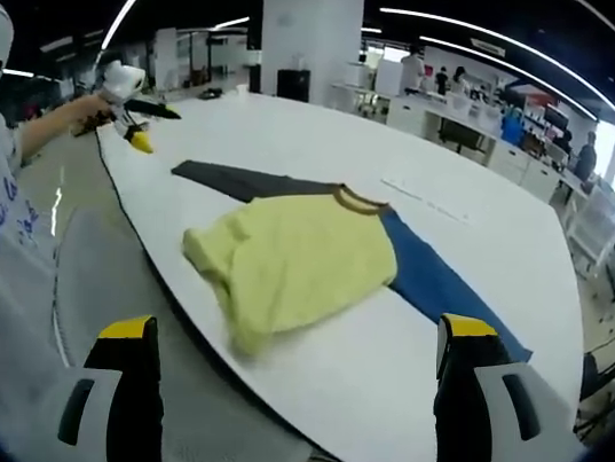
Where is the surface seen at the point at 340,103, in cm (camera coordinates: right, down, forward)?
(48.4, -178.3, 306.4)

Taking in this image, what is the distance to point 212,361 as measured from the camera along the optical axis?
0.862 feet

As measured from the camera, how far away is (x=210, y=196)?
52.8cm

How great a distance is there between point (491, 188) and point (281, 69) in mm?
2763

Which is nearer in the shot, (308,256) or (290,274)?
(290,274)

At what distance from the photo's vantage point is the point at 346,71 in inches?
92.50

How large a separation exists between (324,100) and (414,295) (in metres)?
3.066

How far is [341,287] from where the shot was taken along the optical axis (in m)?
0.352

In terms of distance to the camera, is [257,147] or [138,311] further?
[257,147]

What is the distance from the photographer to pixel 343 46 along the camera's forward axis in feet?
8.267

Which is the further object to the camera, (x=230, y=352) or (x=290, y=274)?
(x=290, y=274)

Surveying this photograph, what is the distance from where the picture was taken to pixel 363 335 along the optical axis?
0.308m

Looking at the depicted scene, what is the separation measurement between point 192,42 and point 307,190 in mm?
6701

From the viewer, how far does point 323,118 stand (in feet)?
3.606

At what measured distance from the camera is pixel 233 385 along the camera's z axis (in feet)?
0.796

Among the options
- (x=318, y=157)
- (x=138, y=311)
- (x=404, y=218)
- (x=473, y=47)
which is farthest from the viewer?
(x=473, y=47)

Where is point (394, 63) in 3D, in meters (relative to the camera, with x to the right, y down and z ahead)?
(0.926, -1.705, 1.951)

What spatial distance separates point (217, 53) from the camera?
4.809 meters

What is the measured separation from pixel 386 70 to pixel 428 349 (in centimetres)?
261.9

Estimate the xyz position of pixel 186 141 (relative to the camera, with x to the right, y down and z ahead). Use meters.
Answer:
(-0.462, -0.335, 0.795)

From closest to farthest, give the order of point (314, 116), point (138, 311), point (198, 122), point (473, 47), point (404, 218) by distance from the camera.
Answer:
point (138, 311), point (404, 218), point (198, 122), point (314, 116), point (473, 47)

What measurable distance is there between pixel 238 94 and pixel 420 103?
1826 millimetres

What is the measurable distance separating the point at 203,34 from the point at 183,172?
657.4 cm
